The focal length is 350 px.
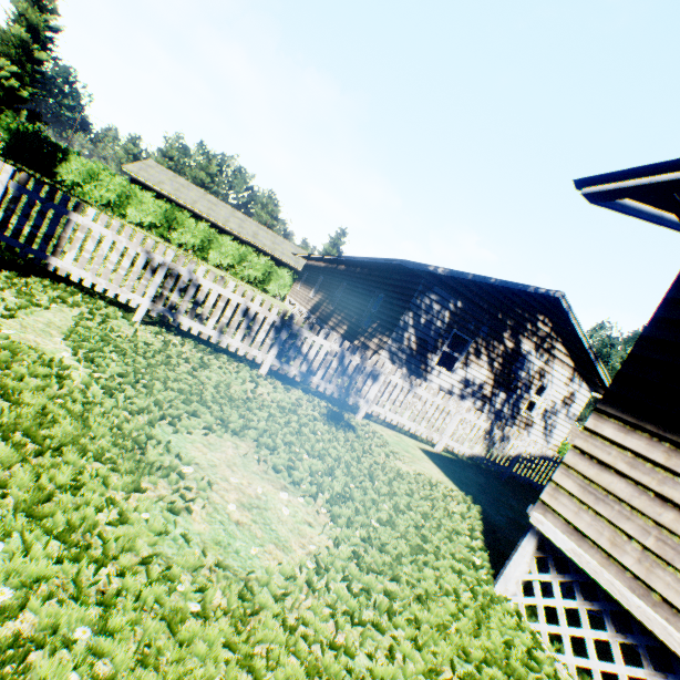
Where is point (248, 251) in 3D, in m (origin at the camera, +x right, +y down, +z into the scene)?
(-7.85, -7.60, 30.47)

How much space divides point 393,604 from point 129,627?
82.5 inches

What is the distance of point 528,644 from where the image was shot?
11.0 ft

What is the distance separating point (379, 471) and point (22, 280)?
628 cm

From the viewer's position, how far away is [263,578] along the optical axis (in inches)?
97.4

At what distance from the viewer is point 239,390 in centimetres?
561

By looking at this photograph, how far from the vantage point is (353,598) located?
2730mm

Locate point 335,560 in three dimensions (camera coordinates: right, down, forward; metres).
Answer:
(-0.04, 1.92, 3.09)

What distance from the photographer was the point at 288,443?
4.79m

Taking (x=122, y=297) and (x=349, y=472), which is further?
(x=122, y=297)

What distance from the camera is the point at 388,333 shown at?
41.2ft

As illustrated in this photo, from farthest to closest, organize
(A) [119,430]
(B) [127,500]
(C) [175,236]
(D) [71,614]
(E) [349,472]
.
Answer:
(C) [175,236]
(E) [349,472]
(A) [119,430]
(B) [127,500]
(D) [71,614]

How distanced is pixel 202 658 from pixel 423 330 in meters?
11.5

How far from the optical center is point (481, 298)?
13.0m

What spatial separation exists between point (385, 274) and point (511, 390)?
7.00 metres

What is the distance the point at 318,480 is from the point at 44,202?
602 cm

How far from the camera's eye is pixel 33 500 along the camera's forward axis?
2096 mm

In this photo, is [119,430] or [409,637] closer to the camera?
[409,637]

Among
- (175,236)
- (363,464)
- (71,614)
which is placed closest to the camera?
(71,614)

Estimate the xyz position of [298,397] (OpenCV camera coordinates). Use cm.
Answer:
(-83, 113, 707)

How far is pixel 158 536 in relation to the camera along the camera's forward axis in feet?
7.91

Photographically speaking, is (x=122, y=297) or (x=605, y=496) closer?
(x=605, y=496)

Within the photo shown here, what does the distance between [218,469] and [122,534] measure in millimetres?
1306
